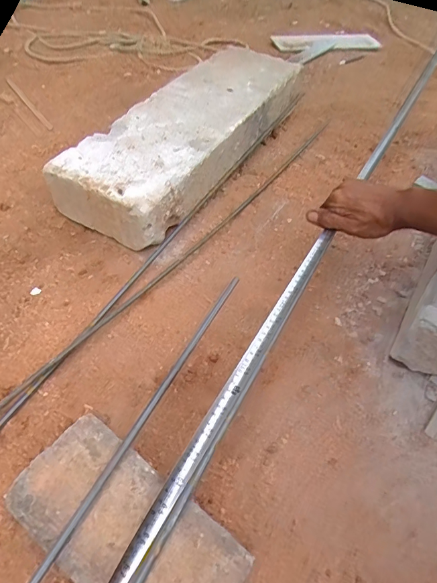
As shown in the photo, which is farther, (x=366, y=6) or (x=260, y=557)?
(x=366, y=6)

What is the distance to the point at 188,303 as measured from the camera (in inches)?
23.06

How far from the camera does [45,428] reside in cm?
46.0

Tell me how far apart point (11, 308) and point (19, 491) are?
288 mm

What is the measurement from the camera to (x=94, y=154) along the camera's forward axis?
63.7cm

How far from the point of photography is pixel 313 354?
553mm

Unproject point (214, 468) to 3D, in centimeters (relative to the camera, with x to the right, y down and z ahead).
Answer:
(-0.4, 20.3, 45.8)

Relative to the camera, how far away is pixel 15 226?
0.66 m

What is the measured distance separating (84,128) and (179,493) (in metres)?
0.80

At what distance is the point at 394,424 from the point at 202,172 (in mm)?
472

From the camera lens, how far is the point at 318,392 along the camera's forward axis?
51.9 centimetres

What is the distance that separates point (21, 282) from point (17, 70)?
78.3 centimetres

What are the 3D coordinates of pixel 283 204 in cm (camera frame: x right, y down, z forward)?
(12.3, -16.4, 74.6)

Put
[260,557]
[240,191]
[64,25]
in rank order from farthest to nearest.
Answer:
[64,25] → [240,191] → [260,557]

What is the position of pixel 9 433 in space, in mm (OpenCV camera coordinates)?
(-237, 161, 451)

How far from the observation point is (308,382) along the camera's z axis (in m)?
0.53

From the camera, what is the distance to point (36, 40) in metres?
1.20

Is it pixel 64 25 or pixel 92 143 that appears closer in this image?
pixel 92 143

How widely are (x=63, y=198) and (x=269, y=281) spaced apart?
357 mm

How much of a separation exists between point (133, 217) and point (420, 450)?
0.49 meters

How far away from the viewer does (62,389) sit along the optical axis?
0.49m

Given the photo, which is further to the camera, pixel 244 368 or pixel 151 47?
pixel 151 47

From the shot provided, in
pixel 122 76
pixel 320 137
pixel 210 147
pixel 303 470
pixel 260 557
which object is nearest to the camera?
pixel 260 557
